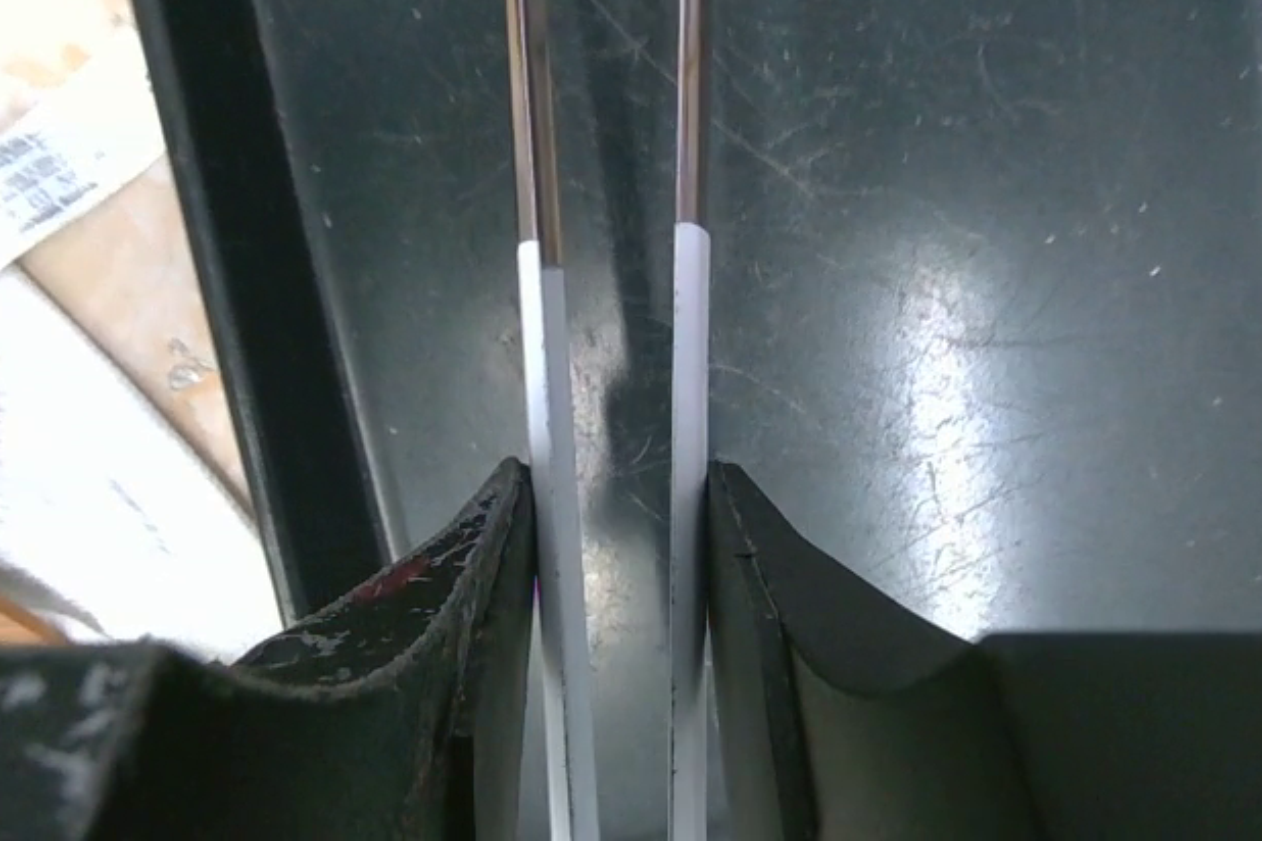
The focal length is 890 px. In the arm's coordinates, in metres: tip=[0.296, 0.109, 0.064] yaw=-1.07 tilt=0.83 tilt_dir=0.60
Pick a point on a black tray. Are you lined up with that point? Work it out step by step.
Black tray: at (1097, 372)
Going straight down, the gripper lands at: (660, 437)
Gap right in the picture ≈ 0.096 m
Gap up in the picture ≈ 0.016 m
Picture right, in the arm's axes = (cos(yaw), sin(yaw)) = (cos(-1.07), sin(-1.07)) = (0.480, -0.877)
Picture up, in the arm's axes = (-sin(yaw), cos(yaw)) = (0.877, 0.480)
Move = gap right × picture right + gap up × picture up = 0.096 × (0.480, -0.877) + 0.016 × (0.877, 0.480) = (0.060, -0.077) m
New position = tip + move = (0.296, 0.109) + (0.060, -0.077) = (0.356, 0.032) m
Length of the move = √(0.060² + (-0.077)²) = 0.098 m
Lined up (within 0.02 m)? 0.098 ≥ 0.02, so no
